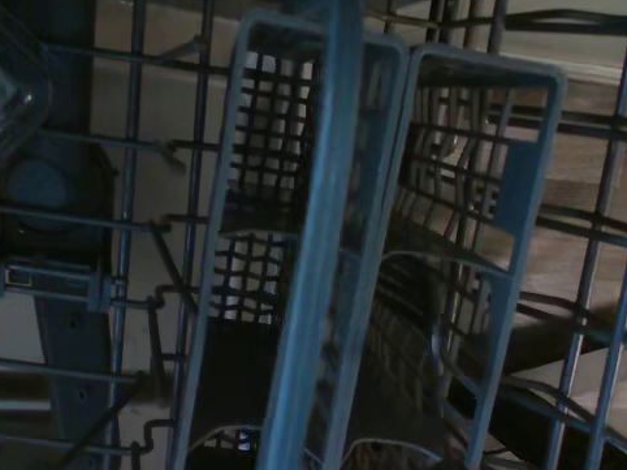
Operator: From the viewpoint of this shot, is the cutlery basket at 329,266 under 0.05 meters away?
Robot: no
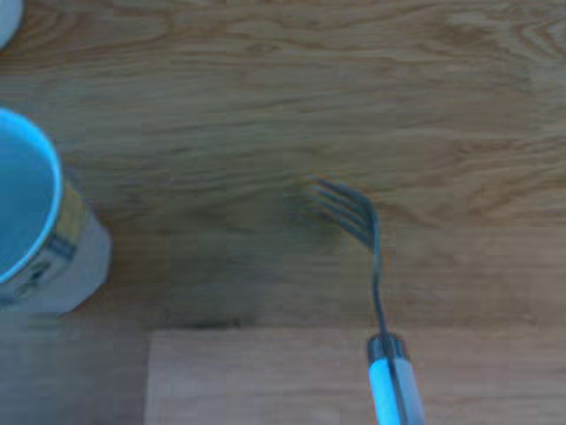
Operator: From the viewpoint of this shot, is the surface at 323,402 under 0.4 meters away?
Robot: yes
